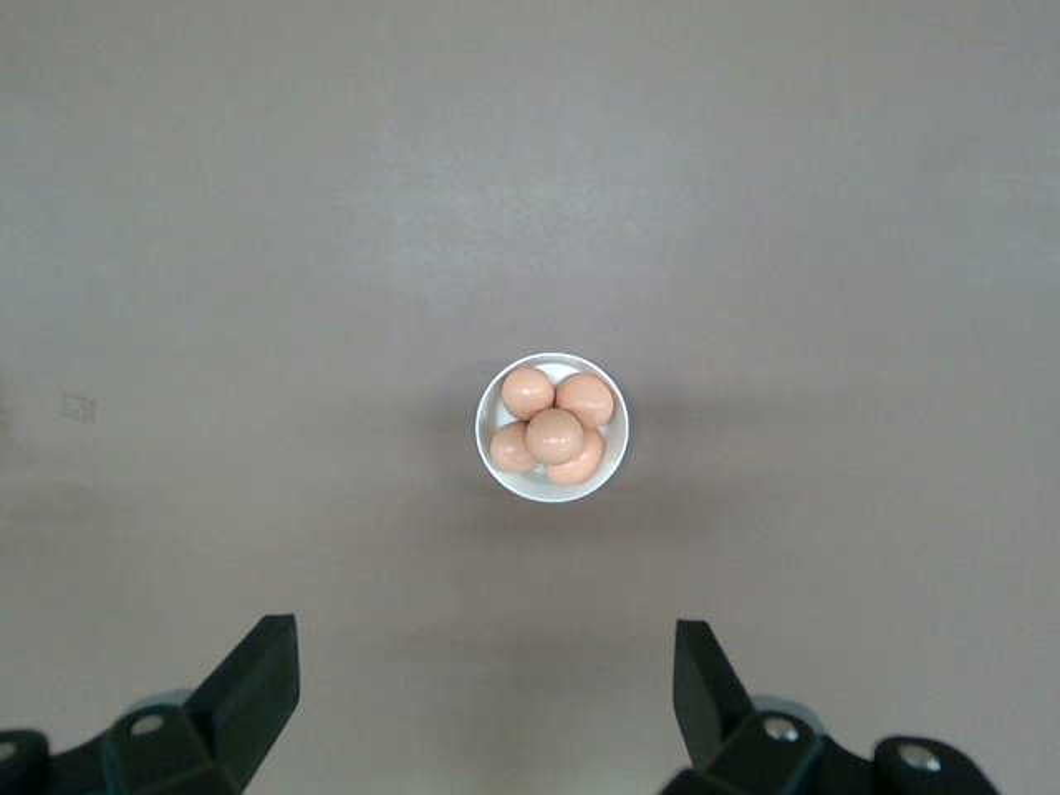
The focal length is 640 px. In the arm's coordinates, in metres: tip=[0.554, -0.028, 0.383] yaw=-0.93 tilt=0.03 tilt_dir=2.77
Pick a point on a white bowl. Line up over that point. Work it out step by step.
White bowl: at (532, 484)
Spot straight below the gripper: (527, 423)
Offset right in the image ≈ 0.002 m
Offset up in the image ≈ -0.055 m
Image right, in the arm's axes = (cos(yaw), sin(yaw)) = (cos(-0.93), sin(-0.93)) = (0.598, -0.802)
Image up, in the arm's axes = (-sin(yaw), cos(yaw)) = (0.802, 0.598)
Move = offset right × image right + offset up × image up = 0.002 × (0.598, -0.802) + (-0.055) × (0.802, 0.598) = (-0.043, -0.034) m
Goal = tip + move = (0.554, -0.028) + (-0.043, -0.034) = (0.511, -0.062) m
Length of the move = √((-0.043)² + (-0.034)²) = 0.055 m
Lined up to begin with (within 0.02 m)? 0.055 ≥ 0.02, so no
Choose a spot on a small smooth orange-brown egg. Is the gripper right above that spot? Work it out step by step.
Small smooth orange-brown egg: at (554, 431)
Spot straight below the gripper: (527, 423)
Offset right in the image ≈ 0.019 m
Offset up in the image ≈ -0.004 m
Image right, in the arm's axes = (cos(yaw), sin(yaw)) = (cos(-0.93), sin(-0.93)) = (0.598, -0.802)
Image up, in the arm's axes = (-sin(yaw), cos(yaw)) = (0.802, 0.598)
Move = offset right × image right + offset up × image up = 0.019 × (0.598, -0.802) + (-0.004) × (0.802, 0.598) = (0.008, -0.018) m
Goal = tip + move = (0.554, -0.028) + (0.008, -0.018) = (0.562, -0.046) m
Length of the move = √(0.008² + (-0.018)²) = 0.01970 m
Lined up (within 0.02 m)? 0.01970 < 0.02, so yes
